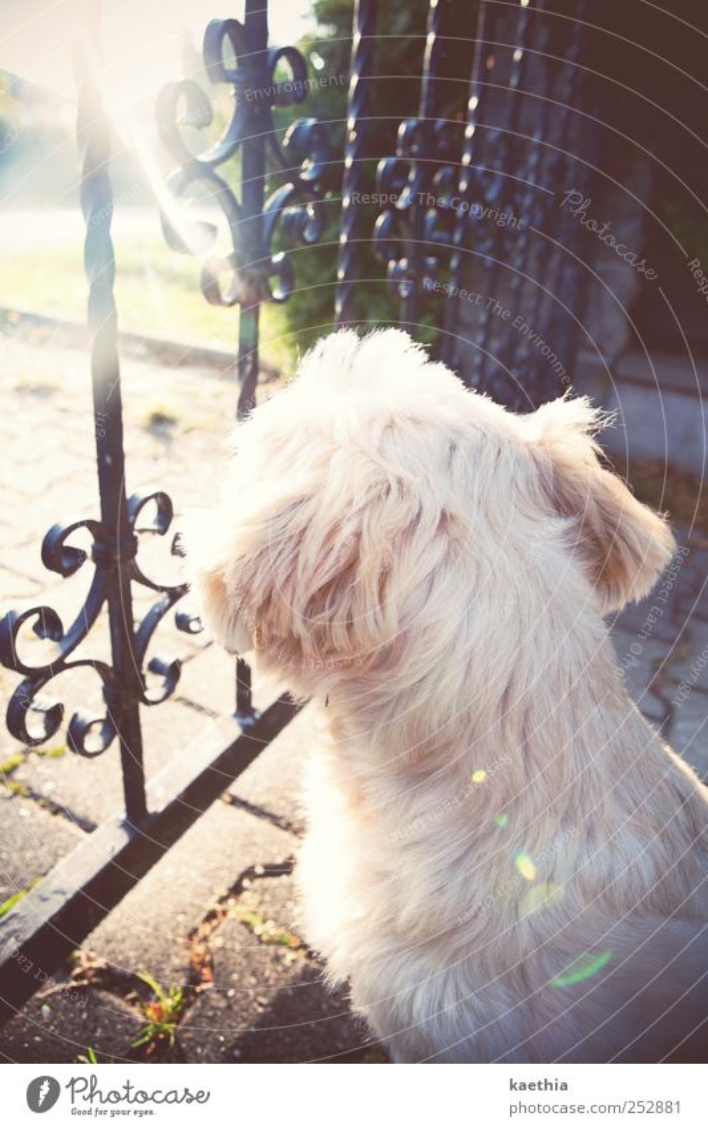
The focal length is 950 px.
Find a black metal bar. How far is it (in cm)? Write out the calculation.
Location: (108, 427)
Opposite edges: (81, 49), (134, 821)
Size in pixels = sqrt((134 - 81)^2 + (821 - 49)^2) = 774 px
Actual size ≈ 50.0 cm
Distance from the camera = focal length * actual size / size in pixels = 950 * 50.0 / 774 = 61.4 cm
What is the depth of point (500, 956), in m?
0.543
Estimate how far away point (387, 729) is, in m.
0.548
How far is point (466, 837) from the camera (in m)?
0.541
